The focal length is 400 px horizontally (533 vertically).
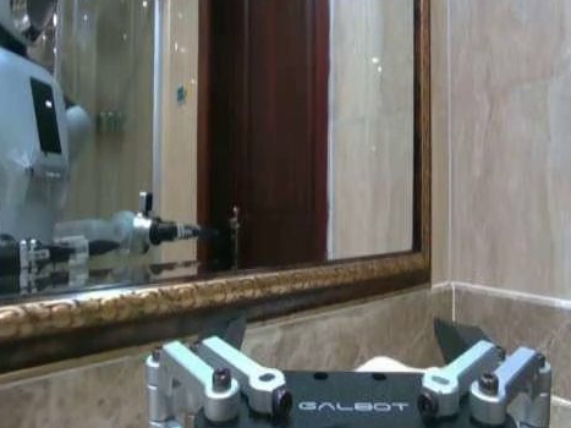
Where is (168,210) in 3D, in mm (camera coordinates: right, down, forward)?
(-558, -12, 1959)

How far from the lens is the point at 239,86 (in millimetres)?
1624

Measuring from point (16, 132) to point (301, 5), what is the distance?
833mm

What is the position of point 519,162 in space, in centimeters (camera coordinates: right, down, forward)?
(42.3, -7.0, 68.2)

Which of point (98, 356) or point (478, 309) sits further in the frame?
point (478, 309)

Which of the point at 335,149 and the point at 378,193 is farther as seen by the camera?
the point at 335,149

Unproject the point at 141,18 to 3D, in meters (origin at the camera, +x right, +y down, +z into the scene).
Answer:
(-0.755, -0.770, 2.133)

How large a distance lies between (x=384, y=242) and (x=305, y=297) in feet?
1.377

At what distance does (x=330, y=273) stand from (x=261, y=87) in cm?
104.7

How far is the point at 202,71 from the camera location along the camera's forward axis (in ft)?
5.437

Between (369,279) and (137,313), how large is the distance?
343 mm

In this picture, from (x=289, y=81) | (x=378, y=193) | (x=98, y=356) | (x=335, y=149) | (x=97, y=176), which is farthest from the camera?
(x=97, y=176)

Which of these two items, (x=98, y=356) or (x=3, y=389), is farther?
(x=98, y=356)

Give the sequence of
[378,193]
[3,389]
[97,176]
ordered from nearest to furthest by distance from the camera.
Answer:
[3,389]
[378,193]
[97,176]

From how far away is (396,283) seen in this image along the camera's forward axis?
0.659 m

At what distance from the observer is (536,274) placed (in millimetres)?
654

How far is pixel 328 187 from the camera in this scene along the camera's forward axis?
106.6cm

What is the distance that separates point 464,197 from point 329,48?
50.0cm

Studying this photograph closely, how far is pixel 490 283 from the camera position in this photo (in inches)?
28.29

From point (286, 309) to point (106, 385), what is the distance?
0.217 meters

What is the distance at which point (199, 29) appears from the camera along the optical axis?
1658mm

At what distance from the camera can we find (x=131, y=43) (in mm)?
2166

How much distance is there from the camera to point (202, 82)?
164.8cm
